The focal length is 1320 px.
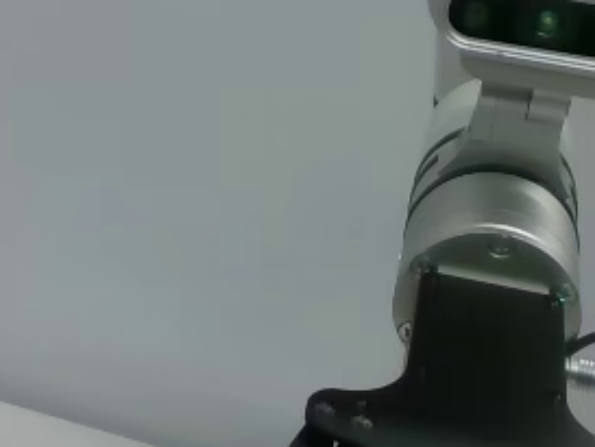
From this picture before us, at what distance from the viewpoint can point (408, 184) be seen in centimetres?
88.9

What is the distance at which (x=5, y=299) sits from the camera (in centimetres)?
94.9

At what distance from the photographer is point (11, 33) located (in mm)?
915

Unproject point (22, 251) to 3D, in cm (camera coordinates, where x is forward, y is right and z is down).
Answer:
(94.2, -19.7, 2.1)

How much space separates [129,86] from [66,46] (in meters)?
0.052

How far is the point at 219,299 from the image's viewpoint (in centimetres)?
92.2

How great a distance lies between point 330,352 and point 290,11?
233 mm

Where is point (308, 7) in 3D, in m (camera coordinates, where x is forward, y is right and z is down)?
(0.882, 0.007, -0.144)

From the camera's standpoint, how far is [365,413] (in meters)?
0.371

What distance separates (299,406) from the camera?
922mm

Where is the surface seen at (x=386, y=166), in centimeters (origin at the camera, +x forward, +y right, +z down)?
(89.0, 5.9, -3.8)

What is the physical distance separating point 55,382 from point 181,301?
113 mm

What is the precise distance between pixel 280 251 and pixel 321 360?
8.0cm

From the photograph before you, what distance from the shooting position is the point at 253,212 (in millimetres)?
910

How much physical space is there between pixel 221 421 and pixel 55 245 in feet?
0.563

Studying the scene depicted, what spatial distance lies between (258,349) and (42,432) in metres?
0.158

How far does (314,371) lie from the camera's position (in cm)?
91.7

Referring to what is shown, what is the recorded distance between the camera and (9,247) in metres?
0.943
